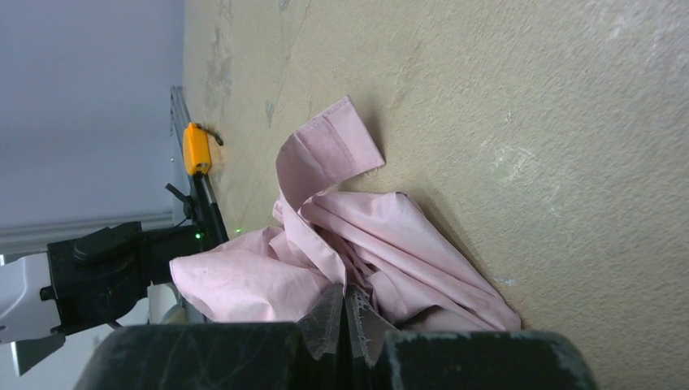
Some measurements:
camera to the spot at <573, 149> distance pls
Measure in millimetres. 81
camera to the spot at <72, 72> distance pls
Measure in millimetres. 484
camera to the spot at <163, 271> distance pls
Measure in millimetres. 379
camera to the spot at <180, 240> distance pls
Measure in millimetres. 392
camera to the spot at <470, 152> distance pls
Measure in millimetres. 105
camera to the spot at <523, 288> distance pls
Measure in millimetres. 95
